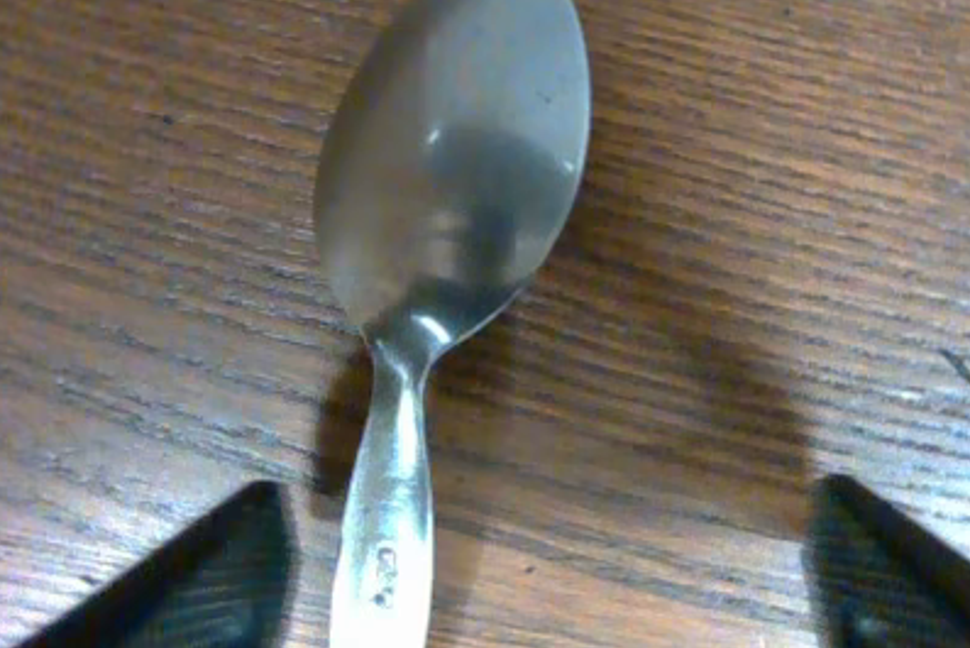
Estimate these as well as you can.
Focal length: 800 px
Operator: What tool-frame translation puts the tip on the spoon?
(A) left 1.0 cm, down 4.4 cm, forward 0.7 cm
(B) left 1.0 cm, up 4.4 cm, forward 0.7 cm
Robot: (B)
